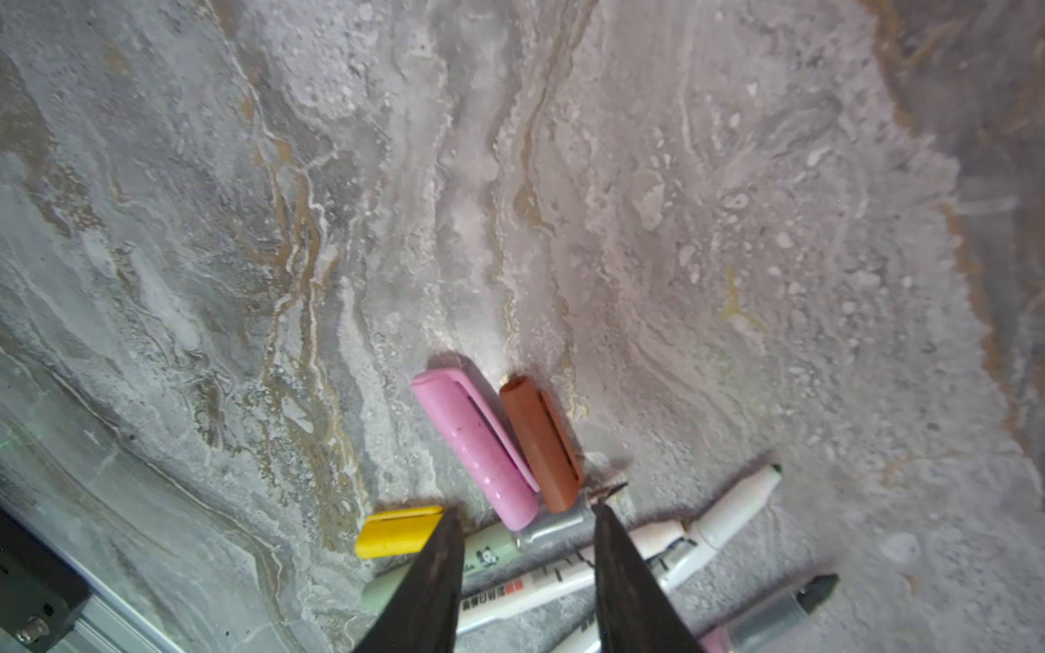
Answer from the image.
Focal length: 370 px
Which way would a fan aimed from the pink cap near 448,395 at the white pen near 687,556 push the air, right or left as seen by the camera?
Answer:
right
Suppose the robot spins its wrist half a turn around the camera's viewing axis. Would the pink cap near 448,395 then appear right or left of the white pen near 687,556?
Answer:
right
